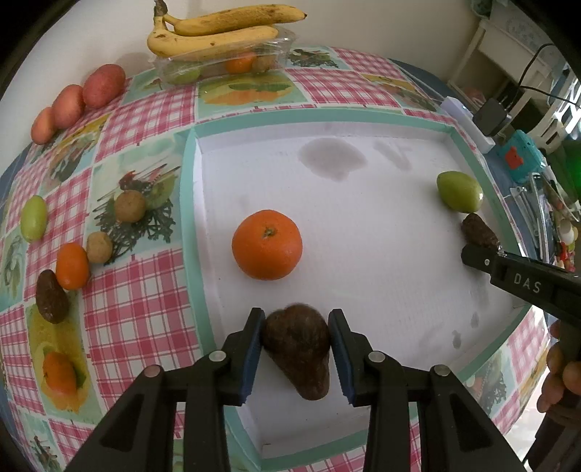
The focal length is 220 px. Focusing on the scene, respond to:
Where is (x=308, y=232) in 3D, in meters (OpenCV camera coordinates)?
(0.009, -0.015, 0.147)

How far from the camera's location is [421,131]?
7.56 inches

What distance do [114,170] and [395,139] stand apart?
28.3 centimetres

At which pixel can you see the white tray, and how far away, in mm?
[363,203], 161 mm

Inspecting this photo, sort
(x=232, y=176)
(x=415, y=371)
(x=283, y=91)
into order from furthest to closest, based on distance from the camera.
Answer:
(x=283, y=91)
(x=232, y=176)
(x=415, y=371)

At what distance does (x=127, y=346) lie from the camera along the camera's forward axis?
0.110m

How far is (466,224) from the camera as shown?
15.9cm

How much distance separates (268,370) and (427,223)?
6.52 inches

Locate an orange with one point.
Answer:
(267,244)

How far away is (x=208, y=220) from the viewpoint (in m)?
0.143

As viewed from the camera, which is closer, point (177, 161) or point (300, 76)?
point (177, 161)

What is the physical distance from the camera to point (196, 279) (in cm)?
10.9

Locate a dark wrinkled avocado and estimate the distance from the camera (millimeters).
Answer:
(298, 348), 92 millimeters

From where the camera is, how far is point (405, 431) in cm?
4.1

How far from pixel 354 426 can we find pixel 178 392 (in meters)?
0.108

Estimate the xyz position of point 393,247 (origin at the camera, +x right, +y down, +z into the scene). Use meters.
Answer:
(0.072, -0.006, 0.152)

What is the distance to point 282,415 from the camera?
0.361 feet

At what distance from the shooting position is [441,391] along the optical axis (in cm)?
5.2

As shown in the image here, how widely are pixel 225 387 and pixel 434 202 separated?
21.1 centimetres

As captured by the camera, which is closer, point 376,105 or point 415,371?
point 415,371
